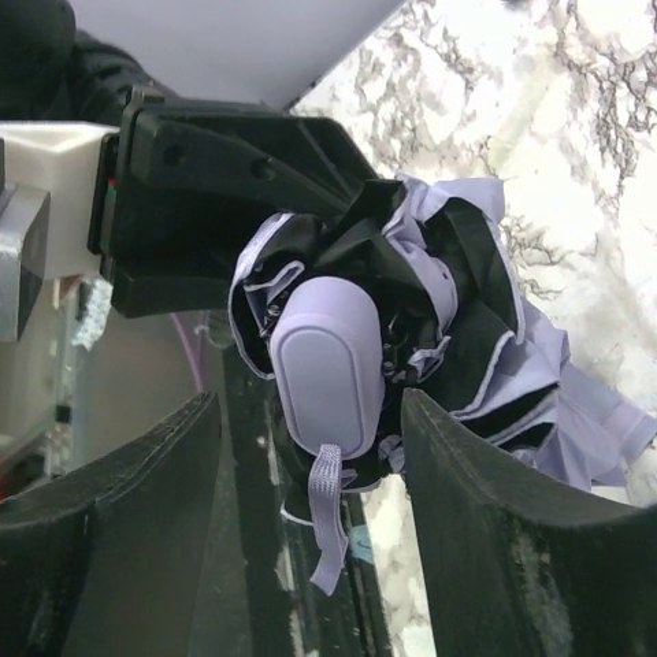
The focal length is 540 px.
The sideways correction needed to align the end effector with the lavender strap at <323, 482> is 0.004 metres right.
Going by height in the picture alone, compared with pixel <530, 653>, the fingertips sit higher.
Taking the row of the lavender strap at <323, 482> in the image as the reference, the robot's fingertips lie above it.
